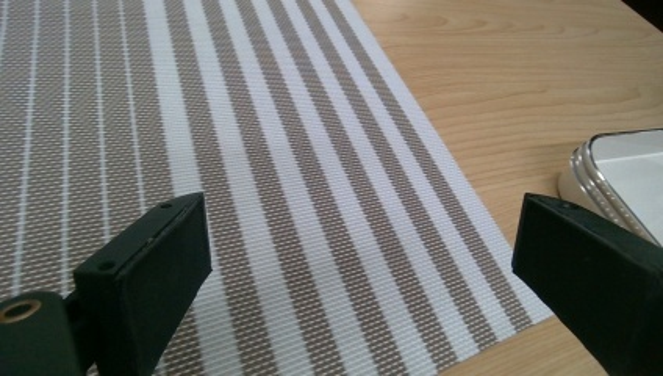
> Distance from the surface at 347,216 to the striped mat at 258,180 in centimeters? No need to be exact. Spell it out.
Four centimetres
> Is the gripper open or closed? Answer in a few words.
It is open.
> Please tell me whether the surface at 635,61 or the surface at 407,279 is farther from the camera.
The surface at 635,61
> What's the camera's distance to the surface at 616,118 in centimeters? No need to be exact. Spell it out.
Twenty-nine centimetres
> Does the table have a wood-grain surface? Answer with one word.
Yes
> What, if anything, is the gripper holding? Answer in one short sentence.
The gripper is not holding anything.
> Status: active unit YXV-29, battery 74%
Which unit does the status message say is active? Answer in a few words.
YXV-29
